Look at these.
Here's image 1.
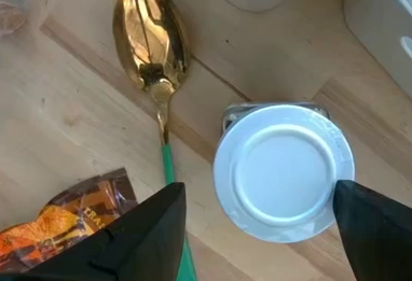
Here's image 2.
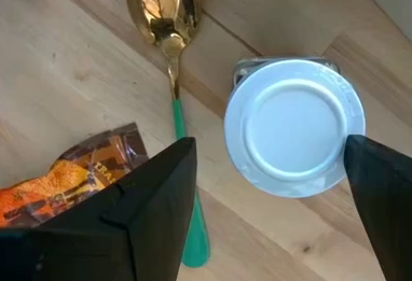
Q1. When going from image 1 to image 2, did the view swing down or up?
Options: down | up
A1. down

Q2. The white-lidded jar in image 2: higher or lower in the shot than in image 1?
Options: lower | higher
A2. higher

